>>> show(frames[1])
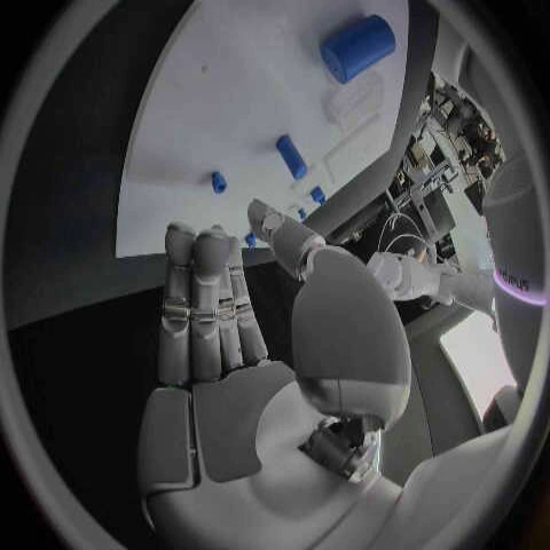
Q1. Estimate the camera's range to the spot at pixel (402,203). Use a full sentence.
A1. The distance between the camera and the spot at pixel (402,203) comes out to 1.013 meters.

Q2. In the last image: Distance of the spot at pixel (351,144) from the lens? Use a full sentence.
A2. The spot at pixel (351,144) lies at roughly 0.194 meters from the camera.

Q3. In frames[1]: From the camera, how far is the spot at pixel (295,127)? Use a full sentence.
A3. The distance between the lens and the spot at pixel (295,127) is 0.139 meters.

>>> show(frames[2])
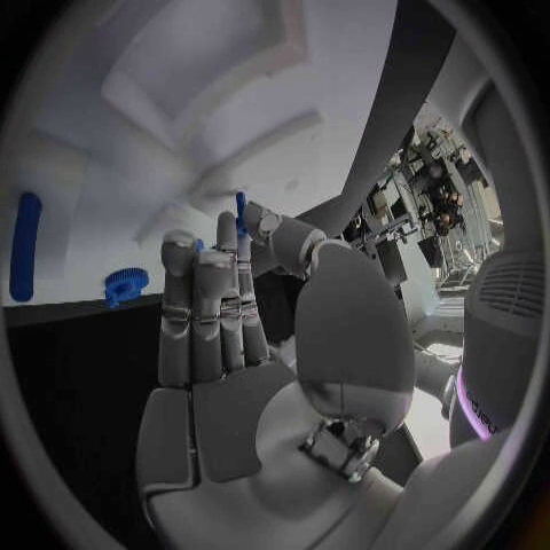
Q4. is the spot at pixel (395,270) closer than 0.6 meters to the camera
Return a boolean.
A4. False

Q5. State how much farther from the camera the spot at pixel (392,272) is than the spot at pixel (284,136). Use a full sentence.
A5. Seen from the camera, the spot at pixel (392,272) lies further off than the spot at pixel (284,136) by about 0.929 meters.

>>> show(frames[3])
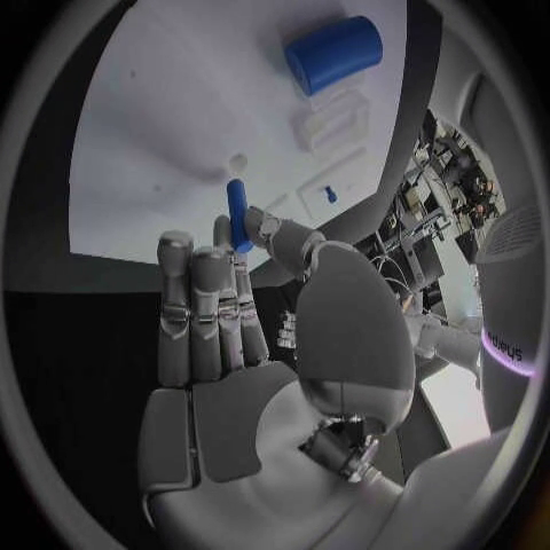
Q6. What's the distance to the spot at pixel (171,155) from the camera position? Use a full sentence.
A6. The camera depth at the spot at pixel (171,155) is 0.094 meters.

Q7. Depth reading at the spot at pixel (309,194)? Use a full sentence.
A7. The spot at pixel (309,194) is at a depth of 0.219 meters.

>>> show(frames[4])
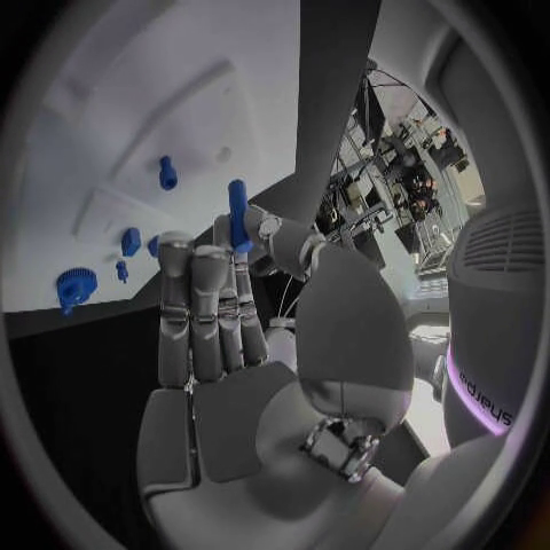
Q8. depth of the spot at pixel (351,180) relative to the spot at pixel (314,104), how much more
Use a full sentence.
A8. Along the viewing axis, the spot at pixel (351,180) lies beyond the spot at pixel (314,104) by 1.061 meters.

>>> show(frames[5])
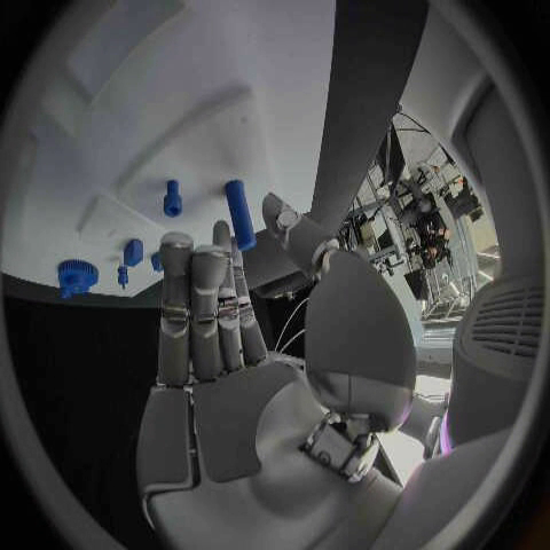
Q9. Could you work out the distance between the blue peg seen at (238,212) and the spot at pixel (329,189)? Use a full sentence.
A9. The 3D distance between the blue peg seen at (238,212) and the spot at pixel (329,189) comes to 0.138 meters.

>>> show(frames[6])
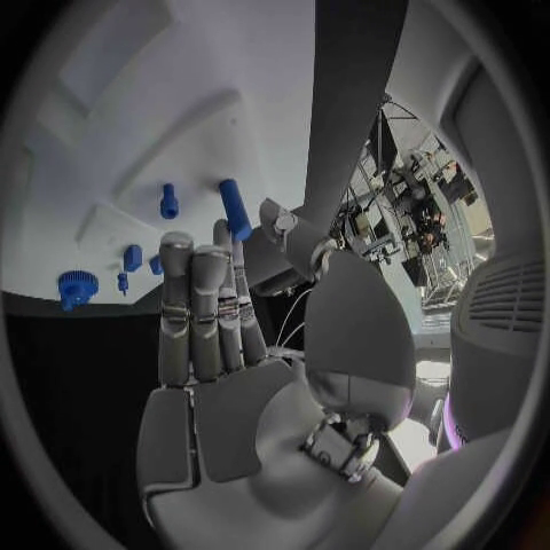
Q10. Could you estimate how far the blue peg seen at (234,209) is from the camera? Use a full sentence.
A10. The distance between the lens and the blue peg seen at (234,209) is 0.116 meters.

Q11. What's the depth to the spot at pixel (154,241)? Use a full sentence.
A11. Seen from the camera, the spot at pixel (154,241) lies at a depth of 0.145 meters.

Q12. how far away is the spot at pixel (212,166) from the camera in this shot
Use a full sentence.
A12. In camera coordinates, the spot at pixel (212,166) has a depth of 0.104 meters.

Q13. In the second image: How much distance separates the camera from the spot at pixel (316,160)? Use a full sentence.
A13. The spot at pixel (316,160) sits 0.130 meters from the camera.

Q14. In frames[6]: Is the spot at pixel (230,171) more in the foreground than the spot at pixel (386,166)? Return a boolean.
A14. True

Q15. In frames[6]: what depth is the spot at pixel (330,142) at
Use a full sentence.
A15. From the lens, the spot at pixel (330,142) is about 0.132 meters away.

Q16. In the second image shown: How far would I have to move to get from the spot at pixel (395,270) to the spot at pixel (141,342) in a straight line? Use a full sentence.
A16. Going straight from the spot at pixel (395,270) to the spot at pixel (141,342) covers 1.701 meters.

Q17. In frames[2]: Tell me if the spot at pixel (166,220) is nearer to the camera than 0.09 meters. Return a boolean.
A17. False

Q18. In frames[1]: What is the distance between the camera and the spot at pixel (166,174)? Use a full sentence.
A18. Looking through the camera, the spot at pixel (166,174) is about 0.106 meters away.

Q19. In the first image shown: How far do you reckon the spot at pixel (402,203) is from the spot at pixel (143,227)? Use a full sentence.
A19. Measured point to point, the spot at pixel (402,203) and the spot at pixel (143,227) are 1.647 meters apart.

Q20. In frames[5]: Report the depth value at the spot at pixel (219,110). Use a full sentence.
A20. The spot at pixel (219,110) lies at roughly 0.067 meters from the camera.

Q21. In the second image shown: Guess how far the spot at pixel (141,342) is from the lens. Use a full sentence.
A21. The spot at pixel (141,342) lies at roughly 0.532 meters from the camera.

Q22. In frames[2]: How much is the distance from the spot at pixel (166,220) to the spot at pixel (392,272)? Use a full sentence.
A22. distance from the spot at pixel (166,220) to the spot at pixel (392,272) is roughly 1.409 meters

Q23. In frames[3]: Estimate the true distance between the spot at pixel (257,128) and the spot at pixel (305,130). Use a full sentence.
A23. The spot at pixel (257,128) and the spot at pixel (305,130) sit about 0.050 meters from each other.

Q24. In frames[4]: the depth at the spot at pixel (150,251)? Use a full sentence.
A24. The range from the camera to the spot at pixel (150,251) is 0.157 meters.

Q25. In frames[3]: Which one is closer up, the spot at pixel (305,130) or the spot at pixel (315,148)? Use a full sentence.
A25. Of the spot at pixel (315,148) and the spot at pixel (305,130), the one nearer the lens is the spot at pixel (305,130).

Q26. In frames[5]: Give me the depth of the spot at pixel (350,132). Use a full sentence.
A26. The depth of the spot at pixel (350,132) is 0.108 meters.

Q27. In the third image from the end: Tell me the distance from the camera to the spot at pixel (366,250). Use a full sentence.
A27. The camera sees the spot at pixel (366,250) at a depth of 1.108 meters.

